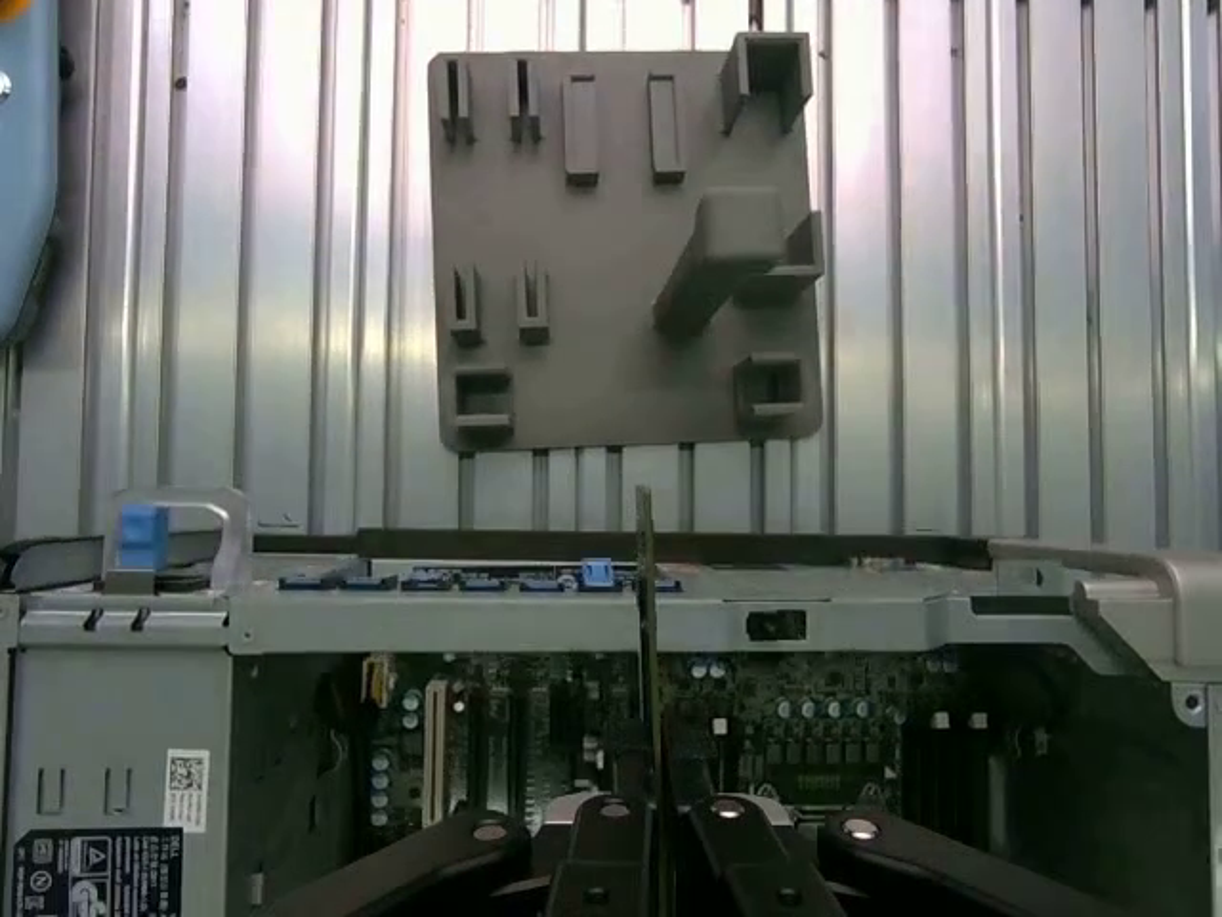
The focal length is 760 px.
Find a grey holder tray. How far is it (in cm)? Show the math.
Location: (631, 234)
Opposite edges: (620, 53), (635, 443)
Size in the image = √((635 − 620)² + (443 − 53)²) = 390 px
Actual size ≈ 21.6 cm
Depth = focal length × actual size / size in the image = 760 × 21.6 / 390 = 42.1 cm
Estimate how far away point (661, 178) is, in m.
0.408
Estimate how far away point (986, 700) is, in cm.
39.7
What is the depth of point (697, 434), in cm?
40.9
